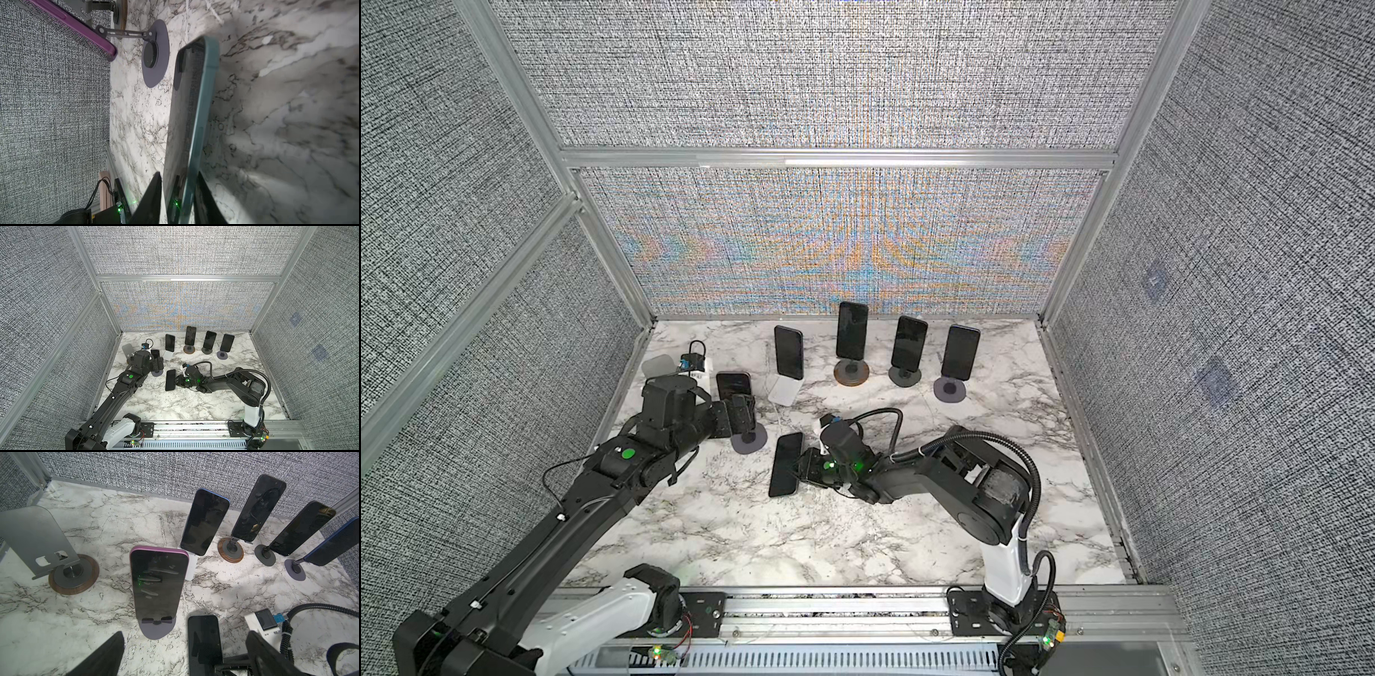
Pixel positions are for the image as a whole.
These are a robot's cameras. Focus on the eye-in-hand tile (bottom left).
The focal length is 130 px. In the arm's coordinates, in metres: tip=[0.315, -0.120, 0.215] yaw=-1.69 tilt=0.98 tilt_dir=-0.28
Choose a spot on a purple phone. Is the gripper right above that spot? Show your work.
Purple phone: pixel (158, 584)
Where the gripper would land: (161, 639)
Error right in the picture ≈ -0.021 m
Error up in the picture ≈ 0.065 m
Picture right, in the arm's axes = (cos(yaw), sin(yaw)) = (cos(-1.69), sin(-1.69)) = (-0.119, -0.993)
Picture up, in the arm's axes = (-sin(yaw), cos(yaw)) = (0.993, -0.119)
Move = error right * picture right + error up * picture up = -0.021 * (-0.119, -0.993) + 0.065 * (0.993, -0.119) = (0.067, 0.013) m
Target = tip + move = (0.315, -0.120) + (0.067, 0.013) = (0.382, -0.107) m
Length of the move = sqrt(0.067^2 + 0.013^2) = 0.068 m
Lined up (within 0.02 m)? 0.068 >= 0.02, so no
